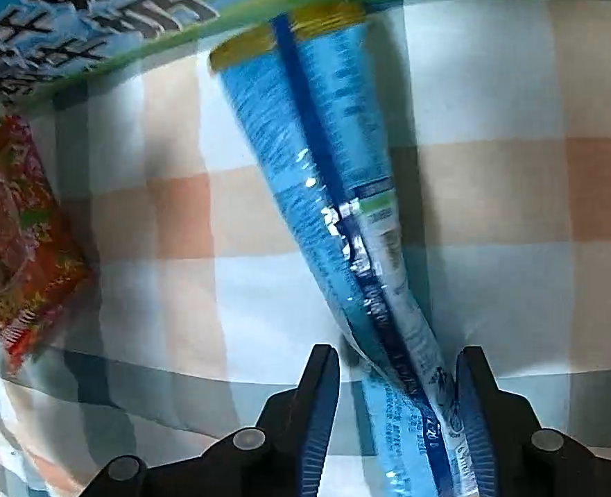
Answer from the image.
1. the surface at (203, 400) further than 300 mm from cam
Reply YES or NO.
NO
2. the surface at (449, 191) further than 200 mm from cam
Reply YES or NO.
NO
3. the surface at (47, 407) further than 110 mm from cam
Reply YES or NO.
YES
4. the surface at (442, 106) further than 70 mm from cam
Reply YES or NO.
YES
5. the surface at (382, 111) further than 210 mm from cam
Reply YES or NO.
NO
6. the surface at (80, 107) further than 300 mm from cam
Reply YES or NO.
NO
